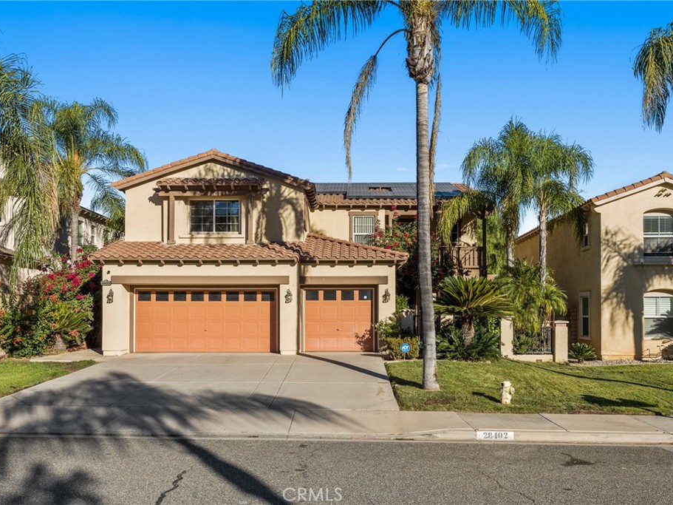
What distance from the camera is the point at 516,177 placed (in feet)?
64.3

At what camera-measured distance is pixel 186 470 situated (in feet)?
23.6

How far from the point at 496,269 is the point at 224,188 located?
761 inches

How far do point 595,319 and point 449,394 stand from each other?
11572mm

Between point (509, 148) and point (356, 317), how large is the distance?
8.21 metres

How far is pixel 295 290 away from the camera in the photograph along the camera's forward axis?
18.4 meters

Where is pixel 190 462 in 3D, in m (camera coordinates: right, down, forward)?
(-1.99, 2.87, 7.55)

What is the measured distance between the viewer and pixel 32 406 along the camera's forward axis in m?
10.7

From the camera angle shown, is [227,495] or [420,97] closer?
[227,495]

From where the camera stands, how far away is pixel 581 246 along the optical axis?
22.3 m

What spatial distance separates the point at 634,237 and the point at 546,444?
14.4 meters

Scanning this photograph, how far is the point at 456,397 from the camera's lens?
454 inches

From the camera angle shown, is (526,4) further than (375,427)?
Yes

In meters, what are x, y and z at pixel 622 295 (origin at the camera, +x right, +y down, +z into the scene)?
(10.32, 1.55, 20.38)

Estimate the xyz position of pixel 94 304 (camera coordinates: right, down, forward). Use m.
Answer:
(-9.03, 1.95, 20.42)

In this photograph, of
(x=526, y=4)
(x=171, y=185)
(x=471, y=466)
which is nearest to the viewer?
(x=471, y=466)

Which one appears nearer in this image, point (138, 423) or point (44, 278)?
point (138, 423)

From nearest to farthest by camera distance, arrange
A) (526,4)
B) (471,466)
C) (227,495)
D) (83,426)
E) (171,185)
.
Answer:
(227,495) → (471,466) → (83,426) → (526,4) → (171,185)

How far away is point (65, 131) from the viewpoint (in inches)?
870

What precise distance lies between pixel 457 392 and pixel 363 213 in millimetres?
12685

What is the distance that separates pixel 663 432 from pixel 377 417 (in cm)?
468

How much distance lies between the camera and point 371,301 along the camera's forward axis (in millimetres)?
19436

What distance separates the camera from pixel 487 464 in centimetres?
764
